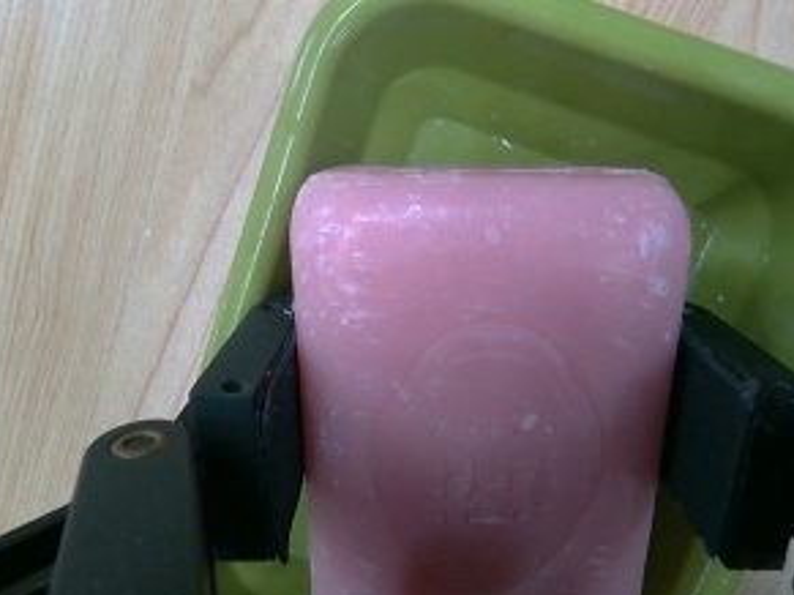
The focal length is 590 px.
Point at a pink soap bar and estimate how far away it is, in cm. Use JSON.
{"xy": [489, 279], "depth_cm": 7.1}
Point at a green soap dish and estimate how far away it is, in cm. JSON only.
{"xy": [440, 83], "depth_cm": 10.7}
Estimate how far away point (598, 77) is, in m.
0.089
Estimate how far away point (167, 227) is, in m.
0.129
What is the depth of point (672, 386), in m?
0.082
